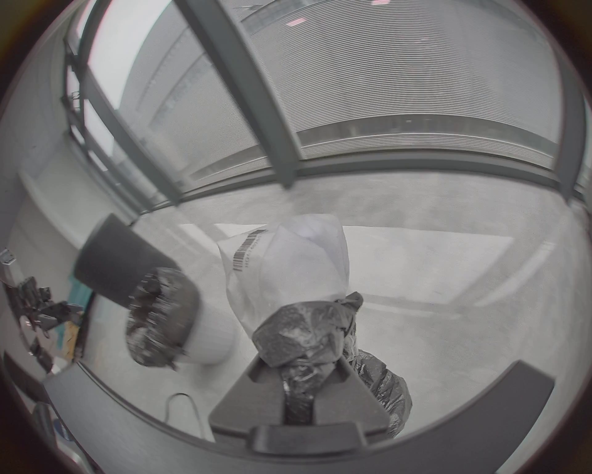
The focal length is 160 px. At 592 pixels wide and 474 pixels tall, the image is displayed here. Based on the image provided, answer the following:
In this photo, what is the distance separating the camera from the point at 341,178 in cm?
65.5

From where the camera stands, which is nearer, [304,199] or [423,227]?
[423,227]

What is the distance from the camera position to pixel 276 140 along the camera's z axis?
61.6 centimetres

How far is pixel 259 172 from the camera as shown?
3.019 feet

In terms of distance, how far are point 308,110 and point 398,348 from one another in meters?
0.81

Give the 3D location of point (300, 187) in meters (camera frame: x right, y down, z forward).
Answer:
(0.021, -0.232, 0.729)

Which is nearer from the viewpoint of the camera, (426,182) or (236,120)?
(426,182)

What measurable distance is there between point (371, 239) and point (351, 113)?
480 millimetres

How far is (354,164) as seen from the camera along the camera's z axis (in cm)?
61.0

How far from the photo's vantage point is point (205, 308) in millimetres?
324

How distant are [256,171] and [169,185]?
119.0cm

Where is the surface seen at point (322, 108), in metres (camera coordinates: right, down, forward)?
(0.103, -0.503, 0.520)

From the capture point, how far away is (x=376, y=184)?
557 mm

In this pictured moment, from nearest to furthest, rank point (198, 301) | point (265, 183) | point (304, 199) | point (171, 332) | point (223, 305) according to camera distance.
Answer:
point (171, 332), point (198, 301), point (223, 305), point (304, 199), point (265, 183)

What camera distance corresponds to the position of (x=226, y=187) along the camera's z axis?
104.5cm

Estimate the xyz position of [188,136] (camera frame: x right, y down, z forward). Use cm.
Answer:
(-72.4, -68.1, 84.5)

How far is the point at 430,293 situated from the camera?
0.29 meters

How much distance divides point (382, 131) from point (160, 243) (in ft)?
5.43

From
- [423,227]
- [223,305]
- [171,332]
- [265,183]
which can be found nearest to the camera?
[171,332]

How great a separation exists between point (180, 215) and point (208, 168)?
0.53 metres

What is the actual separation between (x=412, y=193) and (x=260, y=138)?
63.4 centimetres

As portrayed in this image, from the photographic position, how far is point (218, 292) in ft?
1.77

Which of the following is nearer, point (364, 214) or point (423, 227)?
point (423, 227)
